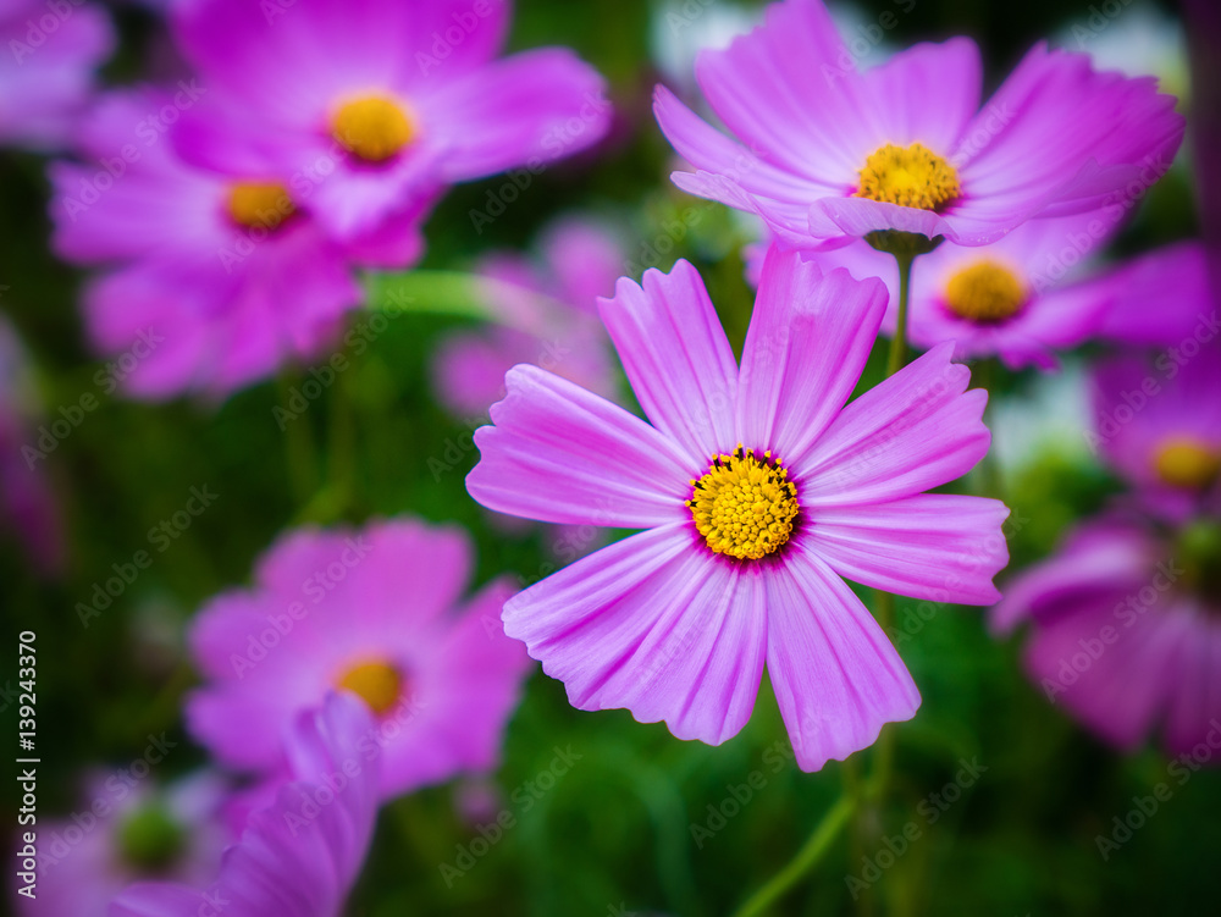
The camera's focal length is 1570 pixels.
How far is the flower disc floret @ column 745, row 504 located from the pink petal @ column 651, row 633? Approx. 21 millimeters
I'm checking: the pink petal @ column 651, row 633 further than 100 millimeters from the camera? Yes
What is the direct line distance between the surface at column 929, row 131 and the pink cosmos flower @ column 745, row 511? Approx. 69 millimeters
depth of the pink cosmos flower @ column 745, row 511 Approx. 211 millimeters
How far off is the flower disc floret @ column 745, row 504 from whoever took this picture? Approx. 211 millimeters
